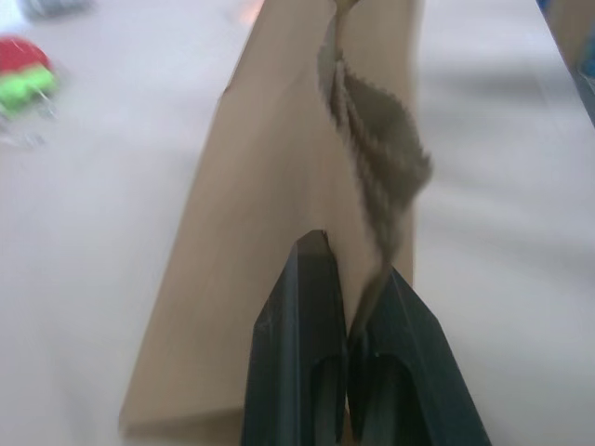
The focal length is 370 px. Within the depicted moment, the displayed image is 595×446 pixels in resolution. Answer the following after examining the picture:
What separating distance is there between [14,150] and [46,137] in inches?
1.10

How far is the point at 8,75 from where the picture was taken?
365mm

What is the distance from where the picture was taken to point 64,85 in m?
0.41

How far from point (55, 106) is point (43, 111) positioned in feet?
0.04

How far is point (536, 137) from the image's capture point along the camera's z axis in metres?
0.27

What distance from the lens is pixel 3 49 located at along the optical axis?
0.38 metres

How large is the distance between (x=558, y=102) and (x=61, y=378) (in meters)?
0.39

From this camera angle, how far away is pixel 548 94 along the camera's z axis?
305 millimetres

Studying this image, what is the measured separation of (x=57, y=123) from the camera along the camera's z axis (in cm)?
35.2

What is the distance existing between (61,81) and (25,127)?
9.9cm

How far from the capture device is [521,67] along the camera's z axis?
1.125 feet

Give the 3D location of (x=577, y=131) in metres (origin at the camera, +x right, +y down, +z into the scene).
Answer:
(0.207, -0.068, 0.265)

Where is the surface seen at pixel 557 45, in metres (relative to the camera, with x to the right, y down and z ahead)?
(0.266, -0.183, 0.369)

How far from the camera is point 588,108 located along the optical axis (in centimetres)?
28.5

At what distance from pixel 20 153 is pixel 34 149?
1.2 centimetres

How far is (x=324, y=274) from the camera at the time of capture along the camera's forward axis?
0.229ft

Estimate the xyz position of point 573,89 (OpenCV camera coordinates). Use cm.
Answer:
(23.5, -11.5, 30.7)
